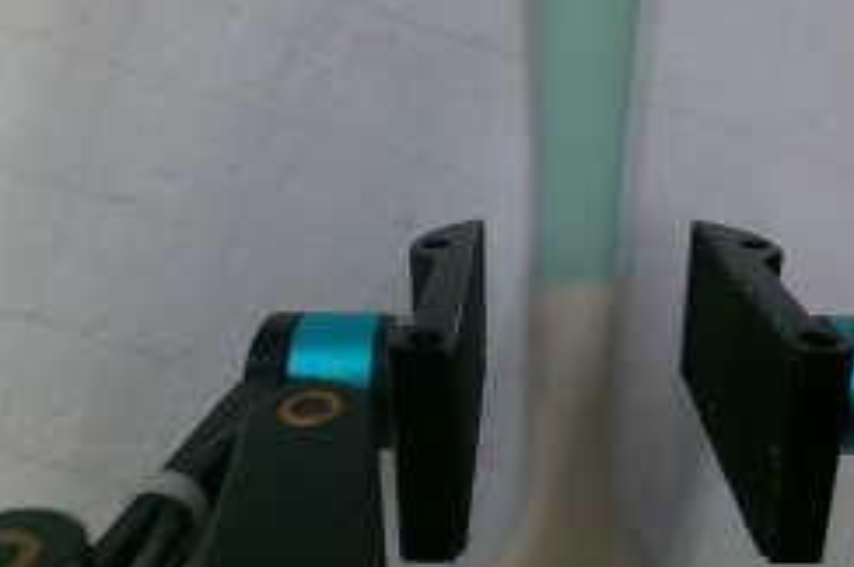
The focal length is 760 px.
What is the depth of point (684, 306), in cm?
11.8
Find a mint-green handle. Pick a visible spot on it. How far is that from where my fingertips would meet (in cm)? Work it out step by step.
Where the fingertips would meet: at (579, 299), depth ≈ 11.4 cm
Mint-green handle: at (582, 29), depth ≈ 11.7 cm
Forward = object depth − fingertip depth = 11.7 − 11.4 = 0.3 cm
Right of the fingertips ≈ 0.1 cm
Down from the fingertips ≈ -4.1 cm
Straight-line distance = √(forward² + right² + down²) = √(0.3² + 0.1² + (-4.1)²) = 4.1 cm
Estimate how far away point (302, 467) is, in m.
0.06
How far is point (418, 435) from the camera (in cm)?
7.2
